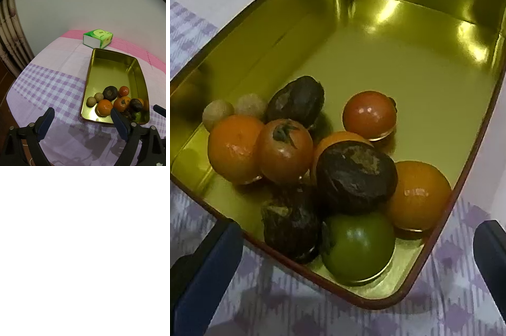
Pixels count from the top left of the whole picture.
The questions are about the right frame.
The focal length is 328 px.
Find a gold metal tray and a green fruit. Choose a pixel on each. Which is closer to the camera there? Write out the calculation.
Gold metal tray: pixel (408, 29), depth ≈ 25.9 cm
Green fruit: pixel (359, 246), depth ≈ 13.6 cm
Depths: 13.6 < 25.9
Answer: green fruit
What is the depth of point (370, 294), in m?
0.15
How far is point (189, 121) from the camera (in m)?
0.21
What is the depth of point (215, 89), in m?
0.22
